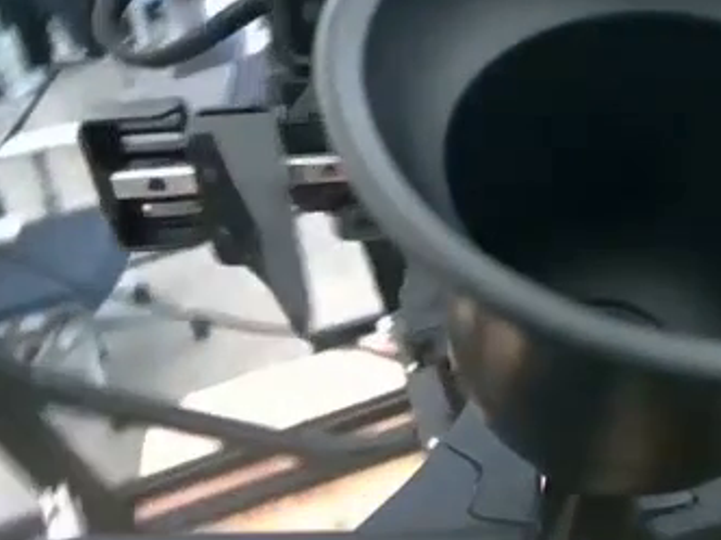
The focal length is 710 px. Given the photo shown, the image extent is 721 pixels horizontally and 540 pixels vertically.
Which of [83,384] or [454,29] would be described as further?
[83,384]

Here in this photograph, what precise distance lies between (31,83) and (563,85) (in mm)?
4652

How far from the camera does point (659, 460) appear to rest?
0.187 feet

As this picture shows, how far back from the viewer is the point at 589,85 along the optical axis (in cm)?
7.8

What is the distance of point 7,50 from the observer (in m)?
4.161

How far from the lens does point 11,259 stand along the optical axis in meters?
2.188

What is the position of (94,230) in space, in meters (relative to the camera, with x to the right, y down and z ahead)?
(-0.762, -0.116, 2.217)

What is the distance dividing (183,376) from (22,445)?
1.643 m

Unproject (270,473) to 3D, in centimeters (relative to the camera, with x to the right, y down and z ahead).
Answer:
(-8.4, 19.9, 71.3)

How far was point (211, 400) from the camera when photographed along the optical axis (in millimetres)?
835

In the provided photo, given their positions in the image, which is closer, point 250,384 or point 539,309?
point 539,309

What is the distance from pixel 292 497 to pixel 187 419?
0.443 feet

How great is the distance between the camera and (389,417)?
2.354 feet

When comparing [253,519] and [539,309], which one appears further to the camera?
[253,519]

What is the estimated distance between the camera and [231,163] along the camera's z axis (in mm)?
250

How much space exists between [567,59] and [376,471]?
647mm

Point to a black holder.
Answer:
(700, 196)

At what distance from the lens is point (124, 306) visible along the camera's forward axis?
248.8 cm
